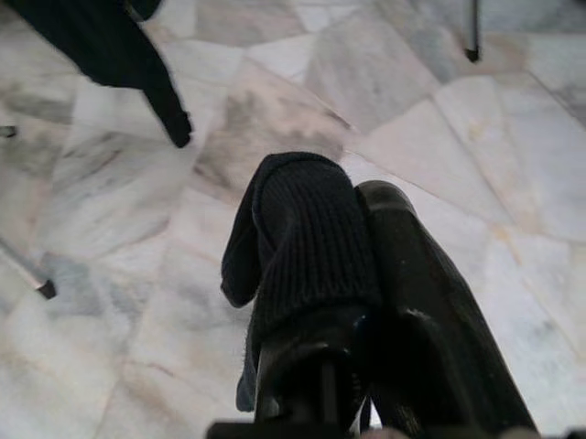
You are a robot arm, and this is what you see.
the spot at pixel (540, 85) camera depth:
84.3 cm.
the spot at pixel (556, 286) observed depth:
70.6 cm.
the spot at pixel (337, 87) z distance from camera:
87.9 cm.
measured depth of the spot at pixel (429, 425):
7.6 cm.
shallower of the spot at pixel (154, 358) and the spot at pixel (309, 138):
The spot at pixel (154, 358).
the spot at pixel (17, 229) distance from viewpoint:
81.8 cm.
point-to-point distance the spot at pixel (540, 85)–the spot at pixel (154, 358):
101.2 cm.
